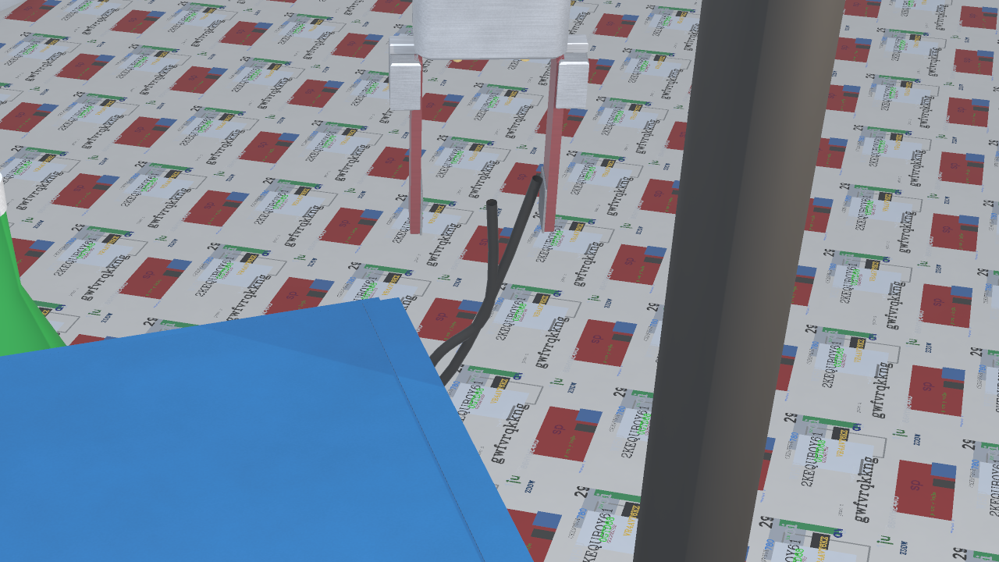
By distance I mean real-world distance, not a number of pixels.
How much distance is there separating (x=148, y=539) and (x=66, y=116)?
11.058 feet

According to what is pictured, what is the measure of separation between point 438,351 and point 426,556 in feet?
1.438

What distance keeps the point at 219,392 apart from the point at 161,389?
23 mm

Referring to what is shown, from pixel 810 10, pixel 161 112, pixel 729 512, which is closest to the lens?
pixel 810 10

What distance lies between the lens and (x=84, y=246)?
3368 millimetres

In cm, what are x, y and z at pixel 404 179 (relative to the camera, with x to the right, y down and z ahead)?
(-19.0, -20.3, 360.2)

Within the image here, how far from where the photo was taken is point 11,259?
914mm

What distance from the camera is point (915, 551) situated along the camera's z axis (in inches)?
101.95

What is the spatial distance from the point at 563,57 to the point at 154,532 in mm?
384

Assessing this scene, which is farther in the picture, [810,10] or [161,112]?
[161,112]

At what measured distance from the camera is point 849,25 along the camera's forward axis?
14.107ft

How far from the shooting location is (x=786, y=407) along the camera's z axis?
2905 millimetres

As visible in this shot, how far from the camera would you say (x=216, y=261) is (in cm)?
331.7

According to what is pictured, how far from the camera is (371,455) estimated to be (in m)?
0.660

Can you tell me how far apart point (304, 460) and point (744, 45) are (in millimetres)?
226

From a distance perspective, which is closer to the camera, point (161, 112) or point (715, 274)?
point (715, 274)

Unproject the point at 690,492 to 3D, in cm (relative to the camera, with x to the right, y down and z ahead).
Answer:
(7.2, 8.0, 67.5)

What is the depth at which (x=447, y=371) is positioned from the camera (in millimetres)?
1056

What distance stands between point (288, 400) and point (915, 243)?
9.263 ft

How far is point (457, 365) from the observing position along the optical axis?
3.452 ft

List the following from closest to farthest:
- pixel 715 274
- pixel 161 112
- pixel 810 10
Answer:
pixel 810 10
pixel 715 274
pixel 161 112

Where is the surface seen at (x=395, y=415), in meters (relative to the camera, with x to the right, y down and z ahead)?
(-0.040, 0.051, 0.682)
